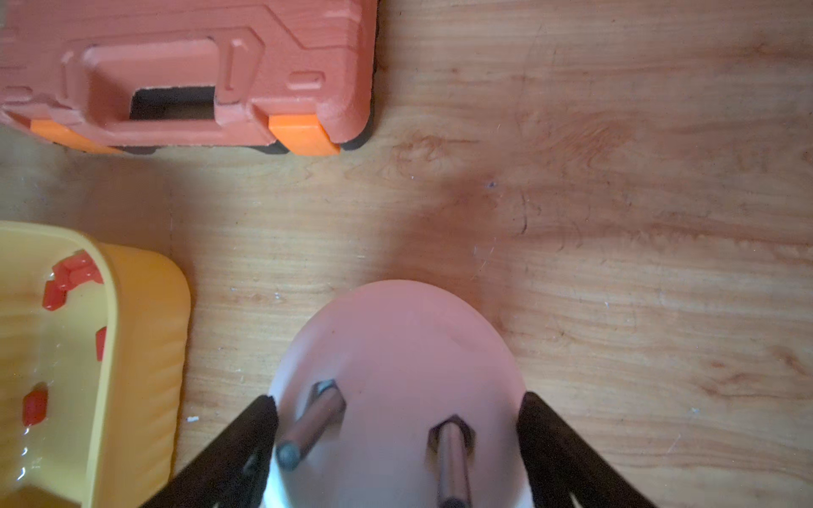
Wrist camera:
Along the tool axis, the yellow tray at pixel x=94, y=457 sits beyond the tool tip by 3 centimeters.
The left/right displacement of the yellow tray relative to the tool tip is 17 centimeters left.
